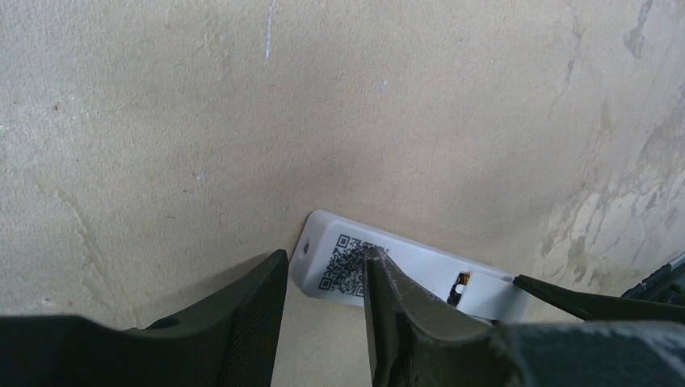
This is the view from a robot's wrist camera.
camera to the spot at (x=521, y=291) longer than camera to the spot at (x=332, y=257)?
Yes
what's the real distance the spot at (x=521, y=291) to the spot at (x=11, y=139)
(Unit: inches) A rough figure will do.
About 10 in, straight-line.
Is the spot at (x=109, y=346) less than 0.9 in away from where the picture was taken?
No
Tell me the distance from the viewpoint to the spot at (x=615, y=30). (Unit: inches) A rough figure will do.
Close to 10 in.
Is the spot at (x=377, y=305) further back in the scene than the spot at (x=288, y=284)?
No
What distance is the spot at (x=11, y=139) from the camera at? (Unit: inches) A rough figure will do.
Its depth is about 4 in.
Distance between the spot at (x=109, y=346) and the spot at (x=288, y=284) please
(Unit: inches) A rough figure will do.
Estimated: 5 in.
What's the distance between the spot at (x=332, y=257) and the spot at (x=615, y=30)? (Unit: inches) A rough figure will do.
It comes to 10 in.
